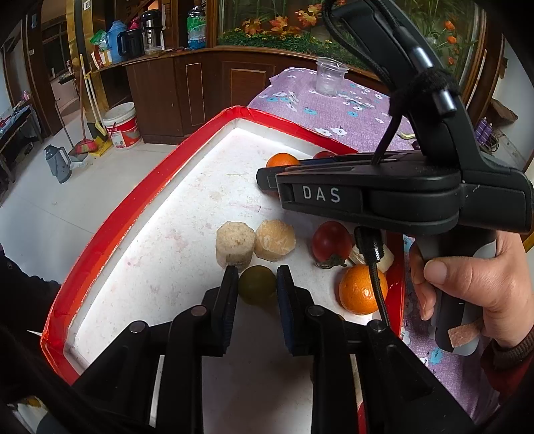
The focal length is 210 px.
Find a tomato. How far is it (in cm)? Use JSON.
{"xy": [332, 240], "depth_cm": 13.0}
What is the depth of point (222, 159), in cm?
20.1
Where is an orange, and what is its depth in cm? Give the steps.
Location: (282, 159)
Edges: (268, 160), (296, 158)
Size in the image = √((296 − 268)² + (160 − 158)²) = 28 px
True size ≈ 2.3 cm
Distance = focal length × true size ÷ size in the image = 210 × 2.3 ÷ 28 = 17.2 cm
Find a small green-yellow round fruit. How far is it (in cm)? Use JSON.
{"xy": [256, 285], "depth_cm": 11.4}
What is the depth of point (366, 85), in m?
0.936
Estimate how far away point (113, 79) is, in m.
1.143
